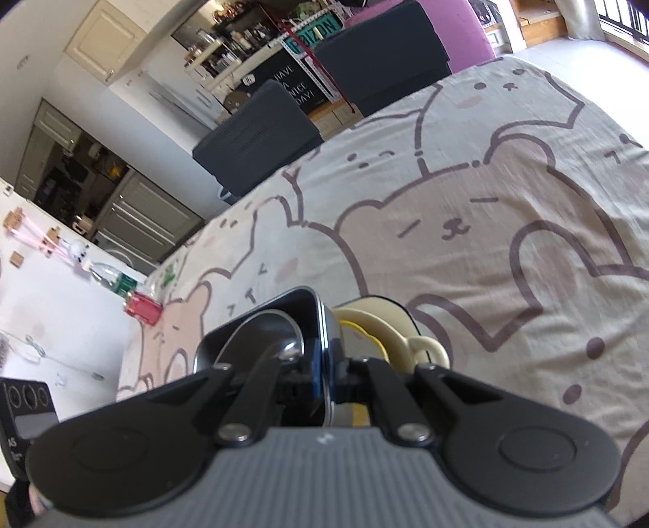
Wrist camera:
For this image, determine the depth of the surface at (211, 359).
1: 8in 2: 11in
1
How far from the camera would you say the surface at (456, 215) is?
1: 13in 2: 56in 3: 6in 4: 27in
1
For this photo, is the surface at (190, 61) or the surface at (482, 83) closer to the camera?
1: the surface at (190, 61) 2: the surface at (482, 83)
2
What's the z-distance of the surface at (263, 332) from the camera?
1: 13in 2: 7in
2
